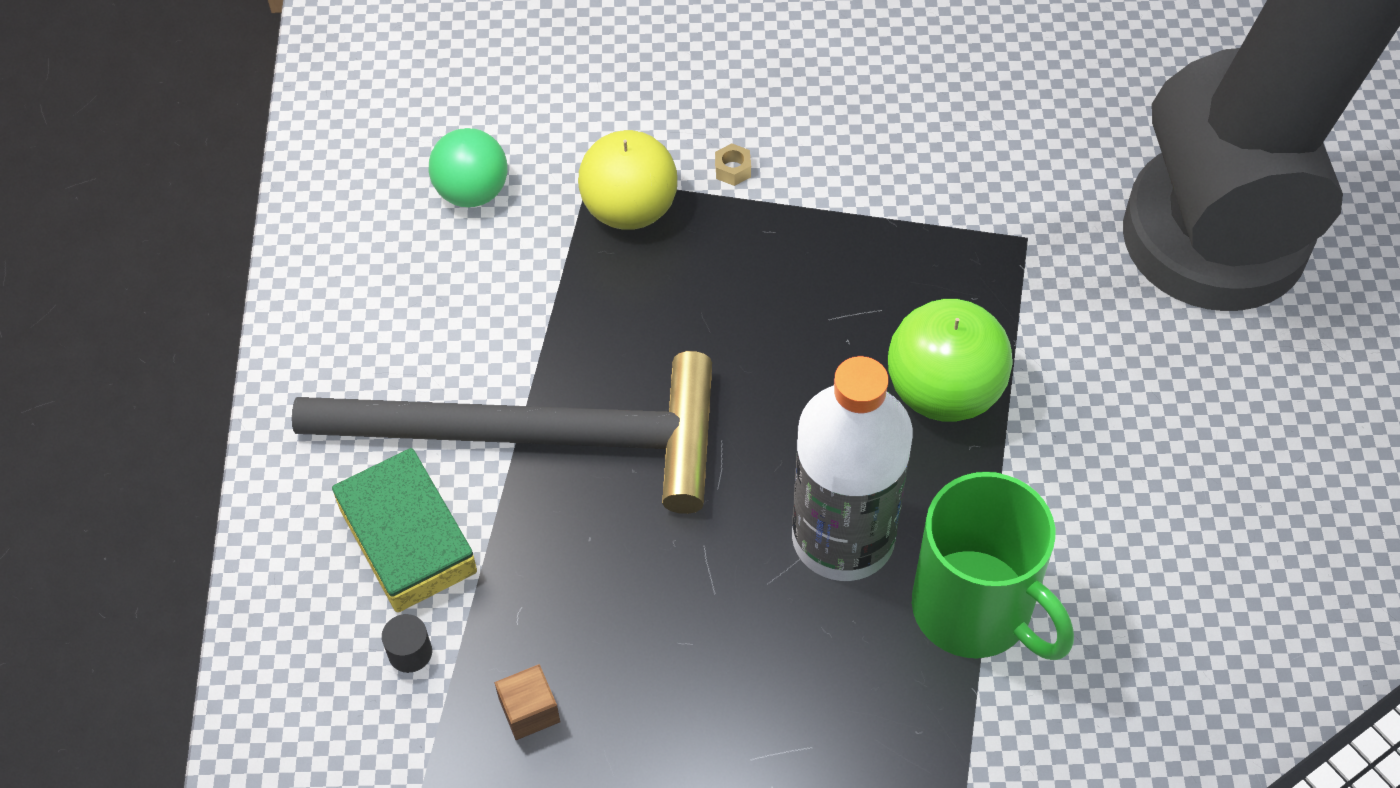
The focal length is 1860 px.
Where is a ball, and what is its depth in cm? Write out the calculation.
Position in the image: (467, 167)
Edge pixels: (428, 167), (507, 167)
Apparent size = 507 - 428 = 79 px
Physical size: about 5.6 cm
Distance from the camera = focal length * physical size / apparent size = 1860 * 5.6 / 79 = 131.8 cm
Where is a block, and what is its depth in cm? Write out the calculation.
Position in the image: (527, 702)
Edge pixels: (516, 673), (539, 730)
Apparent size = sqrt((539 - 516)^2 + (730 - 673)^2) = 61 px
Physical size: about 3.8 cm
Distance from the camera = focal length * physical size / apparent size = 1860 * 3.8 / 61 = 115.9 cm
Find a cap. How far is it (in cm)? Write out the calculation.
Position in the image: (407, 643)
Edge pixels: (398, 616), (416, 670)
Apparent size = sqrt((416 - 398)^2 + (670 - 616)^2) = 57 px
Physical size: about 3.5 cm
Distance from the camera = focal length * physical size / apparent size = 1860 * 3.5 / 57 = 114.2 cm
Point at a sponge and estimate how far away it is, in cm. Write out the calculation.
Position in the image: (404, 529)
Edge pixels: (371, 467), (439, 591)
Apparent size = sqrt((439 - 371)^2 + (591 - 467)^2) = 141 px
Physical size: about 9.4 cm
Distance from the camera = focal length * physical size / apparent size = 1860 * 9.4 / 141 = 124.0 cm
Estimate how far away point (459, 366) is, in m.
1.281
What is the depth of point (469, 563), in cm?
117.9
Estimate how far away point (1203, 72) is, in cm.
124.0
